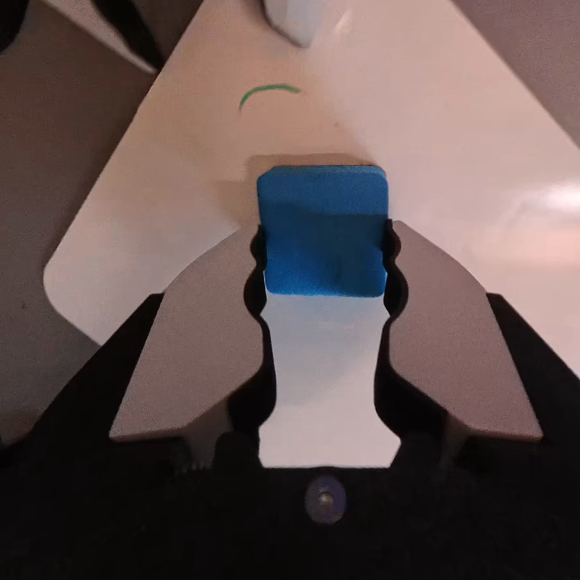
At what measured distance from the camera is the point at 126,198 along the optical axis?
0.567 feet

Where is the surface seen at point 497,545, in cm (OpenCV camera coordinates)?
(2.7, 3.2, 4.7)

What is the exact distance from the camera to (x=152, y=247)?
182 millimetres

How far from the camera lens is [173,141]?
15.4 cm

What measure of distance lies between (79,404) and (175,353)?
0.018m

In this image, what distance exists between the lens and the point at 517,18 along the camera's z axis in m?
0.103

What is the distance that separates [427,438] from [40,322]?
0.232m

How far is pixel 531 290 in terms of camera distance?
14.4cm

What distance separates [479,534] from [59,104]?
0.204m

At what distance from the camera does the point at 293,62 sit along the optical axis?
0.127 meters

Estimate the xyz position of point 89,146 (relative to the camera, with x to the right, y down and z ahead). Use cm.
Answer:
(-9.0, -6.8, 16.6)

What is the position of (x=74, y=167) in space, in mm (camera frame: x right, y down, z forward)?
(-99, -60, 173)

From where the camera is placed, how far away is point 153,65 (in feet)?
0.440

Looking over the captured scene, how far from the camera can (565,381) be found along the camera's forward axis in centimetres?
6.7

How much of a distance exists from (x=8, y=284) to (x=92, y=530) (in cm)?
20.8

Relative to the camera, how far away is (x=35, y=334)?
231mm
